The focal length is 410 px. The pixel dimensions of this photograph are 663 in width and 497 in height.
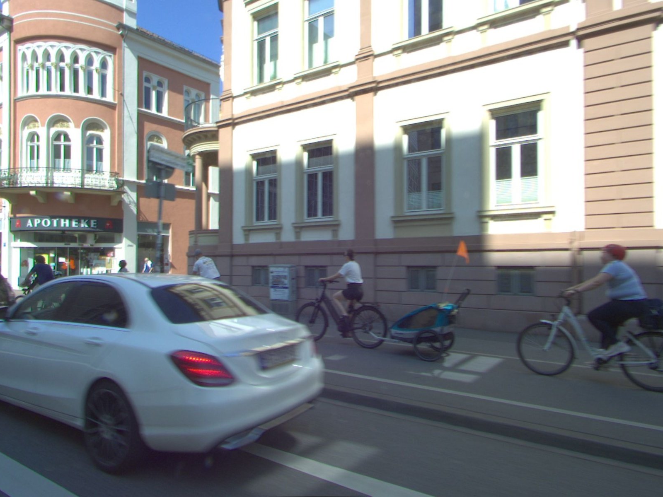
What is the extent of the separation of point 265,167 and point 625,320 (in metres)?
10.2

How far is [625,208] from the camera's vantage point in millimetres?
7908

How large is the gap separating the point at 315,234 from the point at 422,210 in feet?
10.0

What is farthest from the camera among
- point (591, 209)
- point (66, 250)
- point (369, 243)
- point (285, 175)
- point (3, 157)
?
point (66, 250)

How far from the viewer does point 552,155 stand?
28.2 ft

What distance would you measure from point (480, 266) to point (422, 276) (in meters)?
1.37

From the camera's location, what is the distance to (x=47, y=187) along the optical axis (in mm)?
19593

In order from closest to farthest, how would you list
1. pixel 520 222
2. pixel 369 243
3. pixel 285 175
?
pixel 520 222
pixel 369 243
pixel 285 175

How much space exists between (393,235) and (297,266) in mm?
2946

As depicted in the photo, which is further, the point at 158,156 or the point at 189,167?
the point at 189,167

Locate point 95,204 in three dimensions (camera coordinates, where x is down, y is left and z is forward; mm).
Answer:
(-2260, 12544, 21116)

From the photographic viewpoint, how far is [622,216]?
7.93 metres

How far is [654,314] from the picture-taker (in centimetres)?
494

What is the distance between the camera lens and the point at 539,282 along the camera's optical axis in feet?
28.3

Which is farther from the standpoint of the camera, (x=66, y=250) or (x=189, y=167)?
(x=66, y=250)

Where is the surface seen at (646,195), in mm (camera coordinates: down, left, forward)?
(-941, -5786, 7758)

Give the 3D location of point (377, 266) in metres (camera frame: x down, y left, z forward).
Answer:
(0.43, -1.17, 10.39)

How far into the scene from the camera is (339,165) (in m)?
11.1

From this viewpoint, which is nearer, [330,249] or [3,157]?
[330,249]

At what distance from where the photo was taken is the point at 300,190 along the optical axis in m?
11.7

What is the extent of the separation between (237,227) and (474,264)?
726 cm

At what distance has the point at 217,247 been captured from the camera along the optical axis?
1379 centimetres

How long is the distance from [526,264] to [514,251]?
36 cm
